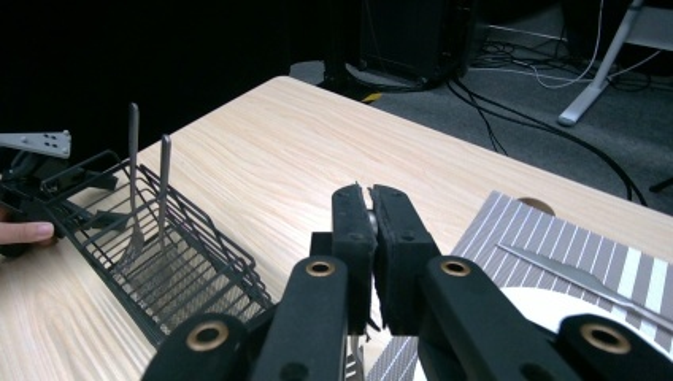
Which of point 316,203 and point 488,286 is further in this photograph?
point 316,203

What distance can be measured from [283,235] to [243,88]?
1292 millimetres

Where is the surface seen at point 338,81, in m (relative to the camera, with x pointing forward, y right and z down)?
(1.781, 0.016, -0.559)

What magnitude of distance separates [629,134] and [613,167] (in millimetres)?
269

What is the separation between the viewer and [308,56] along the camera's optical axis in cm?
183.2

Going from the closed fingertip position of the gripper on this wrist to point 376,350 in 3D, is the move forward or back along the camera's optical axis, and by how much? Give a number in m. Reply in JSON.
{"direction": "forward", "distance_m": 0.209}

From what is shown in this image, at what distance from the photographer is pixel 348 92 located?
184.7 centimetres

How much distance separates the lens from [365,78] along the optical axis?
1969 mm

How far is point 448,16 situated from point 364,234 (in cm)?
186.3

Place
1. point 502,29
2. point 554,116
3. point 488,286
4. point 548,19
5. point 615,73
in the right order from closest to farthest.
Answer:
1. point 488,286
2. point 554,116
3. point 615,73
4. point 548,19
5. point 502,29

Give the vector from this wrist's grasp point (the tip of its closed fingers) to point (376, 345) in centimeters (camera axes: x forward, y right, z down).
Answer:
(21.2, 3.0, 14.0)

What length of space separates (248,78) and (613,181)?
1537 mm

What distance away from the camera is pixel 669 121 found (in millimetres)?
1520

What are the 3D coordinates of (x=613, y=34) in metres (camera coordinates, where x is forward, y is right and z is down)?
(1.779, 1.441, -0.810)

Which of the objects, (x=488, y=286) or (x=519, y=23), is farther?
(x=519, y=23)

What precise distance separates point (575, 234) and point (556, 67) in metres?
1.963

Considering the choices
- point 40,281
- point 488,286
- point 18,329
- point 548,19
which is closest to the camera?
point 488,286

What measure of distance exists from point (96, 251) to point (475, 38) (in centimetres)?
181.2

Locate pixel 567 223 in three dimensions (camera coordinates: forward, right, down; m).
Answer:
(0.405, 0.274, 0.039)

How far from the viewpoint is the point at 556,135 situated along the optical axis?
1506 millimetres

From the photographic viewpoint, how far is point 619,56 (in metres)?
1.816

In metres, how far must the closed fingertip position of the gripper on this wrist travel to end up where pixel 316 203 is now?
0.350

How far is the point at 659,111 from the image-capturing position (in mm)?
1574

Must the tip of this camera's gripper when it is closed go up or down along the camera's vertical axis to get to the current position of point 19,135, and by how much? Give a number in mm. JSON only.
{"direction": "up", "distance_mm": 65}

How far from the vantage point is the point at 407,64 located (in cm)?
181.0

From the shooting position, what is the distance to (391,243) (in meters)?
0.078

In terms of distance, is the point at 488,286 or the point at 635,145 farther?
the point at 635,145
